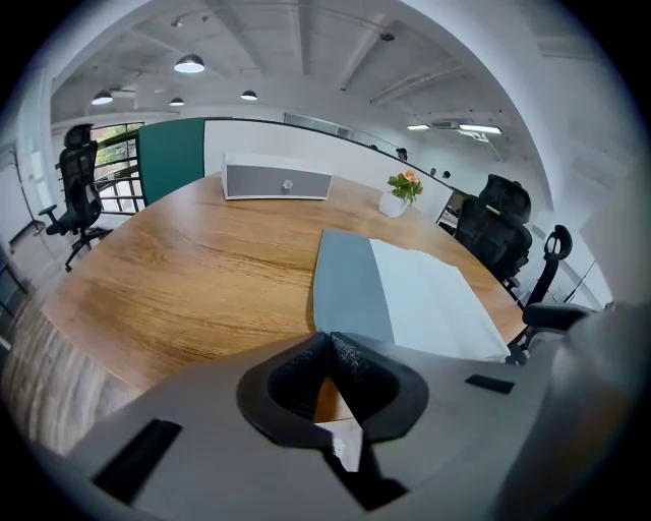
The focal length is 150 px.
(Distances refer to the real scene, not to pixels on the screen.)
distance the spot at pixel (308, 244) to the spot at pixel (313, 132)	34.3 inches
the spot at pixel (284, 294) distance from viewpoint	5.7 inches
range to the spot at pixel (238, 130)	26.2 inches
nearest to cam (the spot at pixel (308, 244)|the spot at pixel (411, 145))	the spot at pixel (308, 244)
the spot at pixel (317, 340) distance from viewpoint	3.7 inches
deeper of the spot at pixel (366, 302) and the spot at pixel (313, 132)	the spot at pixel (313, 132)
